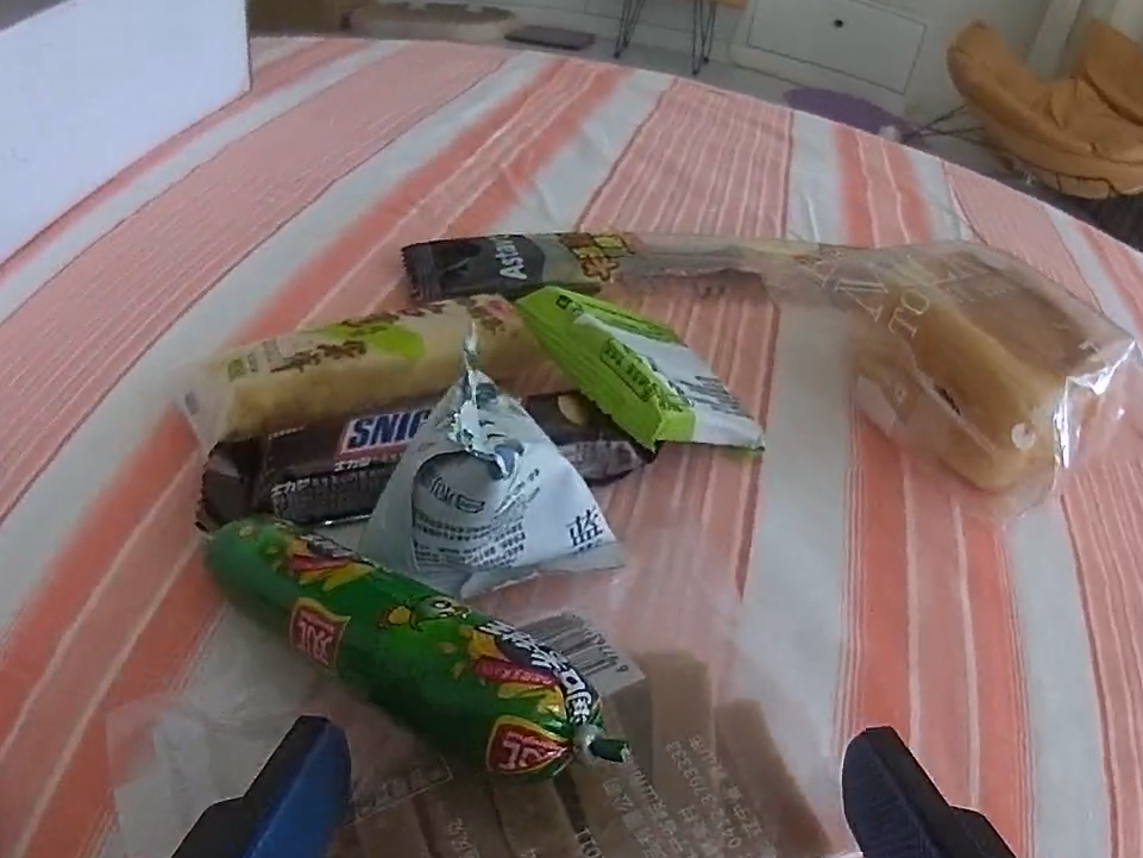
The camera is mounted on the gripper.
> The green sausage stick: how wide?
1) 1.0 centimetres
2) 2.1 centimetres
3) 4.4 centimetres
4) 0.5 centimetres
2
